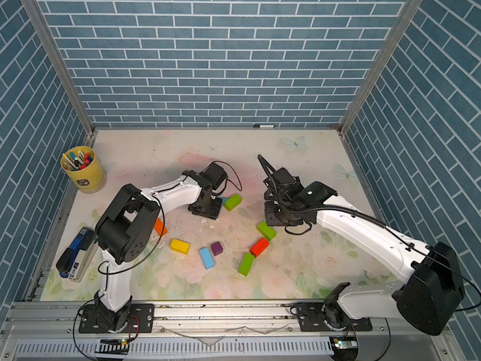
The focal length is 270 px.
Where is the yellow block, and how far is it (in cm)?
(182, 247), 87.1 cm
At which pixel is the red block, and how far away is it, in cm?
(256, 250), 85.7 cm
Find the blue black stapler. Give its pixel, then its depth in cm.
(73, 263), 81.3 cm
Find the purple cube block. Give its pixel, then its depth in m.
(217, 249), 0.863 m
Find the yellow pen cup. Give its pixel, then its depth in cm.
(80, 162), 97.7 cm
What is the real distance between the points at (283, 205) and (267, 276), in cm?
34.7
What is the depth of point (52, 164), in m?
0.979
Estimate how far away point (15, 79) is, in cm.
79.2
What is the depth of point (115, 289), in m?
0.591
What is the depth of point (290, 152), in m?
1.155
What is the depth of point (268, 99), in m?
1.145
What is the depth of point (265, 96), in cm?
113.3
